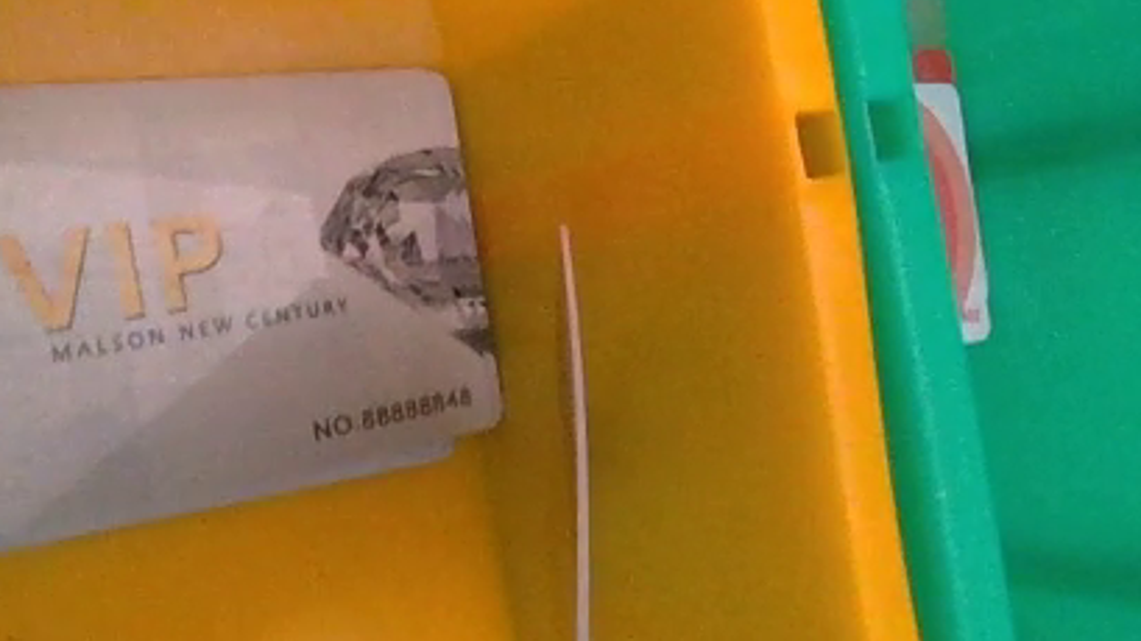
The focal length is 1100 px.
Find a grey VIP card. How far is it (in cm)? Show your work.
Position in the image: (59, 313)
Edge pixels: (82, 87), (164, 514)
Span in pixels = sqrt((164 - 82)^2 + (514 - 87)^2) = 435 px
Real span: about 5.4 cm
Distance from the camera = focal length * real span / span in pixels = 1100 * 5.4 / 435 = 13.7 cm
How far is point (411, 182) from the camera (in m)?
0.157
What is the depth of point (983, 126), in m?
0.230
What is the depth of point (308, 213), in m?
0.149
